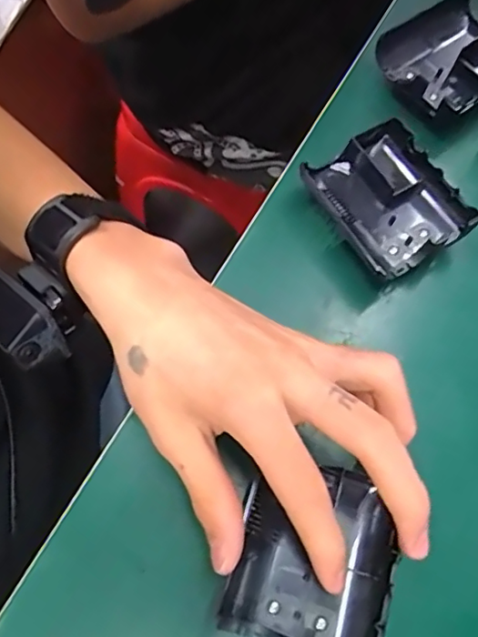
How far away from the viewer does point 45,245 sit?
287 mm

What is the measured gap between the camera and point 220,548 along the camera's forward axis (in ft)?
0.759

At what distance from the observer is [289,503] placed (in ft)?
0.746

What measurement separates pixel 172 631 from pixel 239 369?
0.127 m

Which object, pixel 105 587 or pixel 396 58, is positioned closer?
pixel 105 587

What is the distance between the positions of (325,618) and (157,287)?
0.537 feet

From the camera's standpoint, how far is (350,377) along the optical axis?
24.6cm

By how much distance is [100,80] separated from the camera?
79.0 centimetres

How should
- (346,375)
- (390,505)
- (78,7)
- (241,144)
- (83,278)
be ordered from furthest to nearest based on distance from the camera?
(241,144) > (78,7) > (83,278) > (346,375) > (390,505)

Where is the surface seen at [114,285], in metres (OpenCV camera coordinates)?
(-0.058, -0.016, 0.266)

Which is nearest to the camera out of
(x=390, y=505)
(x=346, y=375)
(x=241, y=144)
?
(x=390, y=505)

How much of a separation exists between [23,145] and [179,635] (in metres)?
0.275

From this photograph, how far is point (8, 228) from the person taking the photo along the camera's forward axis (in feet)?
1.067

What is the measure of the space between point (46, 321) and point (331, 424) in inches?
5.76

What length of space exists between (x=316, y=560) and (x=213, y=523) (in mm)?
44

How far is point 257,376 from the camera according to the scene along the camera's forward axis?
0.756 feet

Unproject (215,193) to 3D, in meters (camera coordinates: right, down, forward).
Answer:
(-0.030, -0.161, 0.728)

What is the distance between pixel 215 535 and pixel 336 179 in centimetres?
20.8

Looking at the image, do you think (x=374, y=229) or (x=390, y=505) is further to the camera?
(x=374, y=229)

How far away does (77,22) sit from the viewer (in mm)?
427

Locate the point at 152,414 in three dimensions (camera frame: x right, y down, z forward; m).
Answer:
(-0.038, 0.042, 0.248)

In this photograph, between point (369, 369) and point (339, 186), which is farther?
point (339, 186)

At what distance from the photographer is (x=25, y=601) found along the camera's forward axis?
0.262 metres
